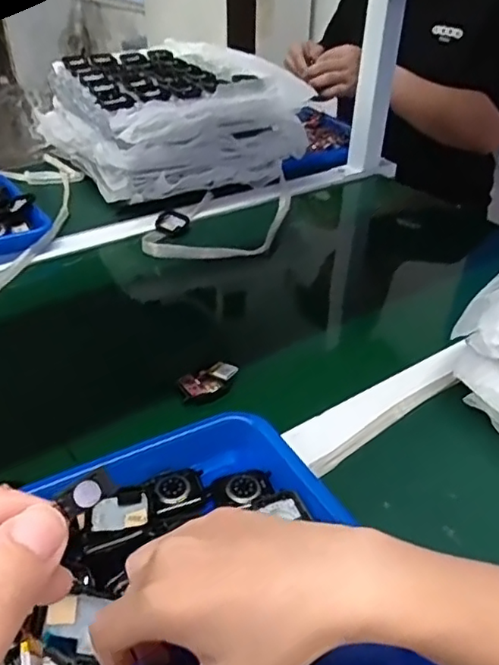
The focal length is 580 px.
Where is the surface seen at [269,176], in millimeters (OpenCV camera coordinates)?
(31, -242, 908)

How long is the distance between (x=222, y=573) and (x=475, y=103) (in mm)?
925

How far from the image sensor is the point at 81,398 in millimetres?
1271

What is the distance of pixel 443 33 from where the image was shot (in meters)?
1.036

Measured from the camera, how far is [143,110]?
768 mm

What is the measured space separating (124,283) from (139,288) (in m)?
0.022

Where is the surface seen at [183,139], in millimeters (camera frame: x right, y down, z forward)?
(-89, -260, 797)

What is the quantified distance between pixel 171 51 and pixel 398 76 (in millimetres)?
385

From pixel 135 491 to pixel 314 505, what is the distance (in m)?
0.122

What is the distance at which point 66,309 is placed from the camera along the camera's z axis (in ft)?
3.990

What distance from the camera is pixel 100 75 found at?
2.835 ft

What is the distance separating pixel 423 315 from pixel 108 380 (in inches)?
32.98

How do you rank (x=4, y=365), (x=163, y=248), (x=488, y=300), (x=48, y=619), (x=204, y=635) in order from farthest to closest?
1. (x=4, y=365)
2. (x=163, y=248)
3. (x=488, y=300)
4. (x=48, y=619)
5. (x=204, y=635)

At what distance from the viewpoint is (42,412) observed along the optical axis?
1.210 metres

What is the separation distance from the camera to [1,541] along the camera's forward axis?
13.7cm

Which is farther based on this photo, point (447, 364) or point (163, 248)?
point (163, 248)

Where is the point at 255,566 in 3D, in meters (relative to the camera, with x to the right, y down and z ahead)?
(0.003, 0.102, 0.253)

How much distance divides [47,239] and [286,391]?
0.634m

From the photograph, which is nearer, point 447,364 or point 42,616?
point 42,616

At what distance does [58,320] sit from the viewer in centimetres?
121.2

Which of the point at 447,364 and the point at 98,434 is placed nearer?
the point at 447,364

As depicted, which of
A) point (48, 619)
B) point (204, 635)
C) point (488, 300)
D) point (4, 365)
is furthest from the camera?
point (4, 365)

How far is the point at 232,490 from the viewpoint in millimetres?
405
